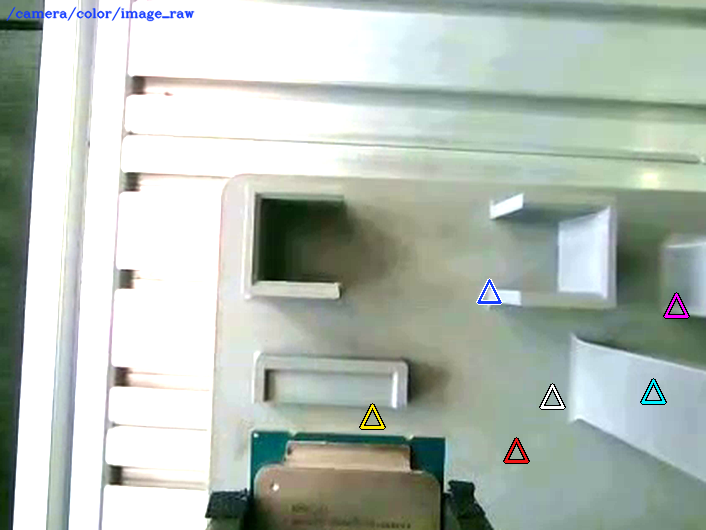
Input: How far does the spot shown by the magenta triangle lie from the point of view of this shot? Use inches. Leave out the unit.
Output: 10.5
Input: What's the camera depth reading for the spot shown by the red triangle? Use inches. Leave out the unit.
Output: 10.6
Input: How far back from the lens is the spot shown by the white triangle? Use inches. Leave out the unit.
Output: 10.7
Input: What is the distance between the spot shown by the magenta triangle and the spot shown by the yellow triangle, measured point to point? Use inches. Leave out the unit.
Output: 4.9
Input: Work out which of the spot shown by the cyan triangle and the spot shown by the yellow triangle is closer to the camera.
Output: spot shown by the cyan triangle
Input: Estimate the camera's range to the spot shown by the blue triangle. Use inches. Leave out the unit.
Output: 10.5
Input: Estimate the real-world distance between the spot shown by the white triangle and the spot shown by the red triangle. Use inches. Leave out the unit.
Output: 1.0
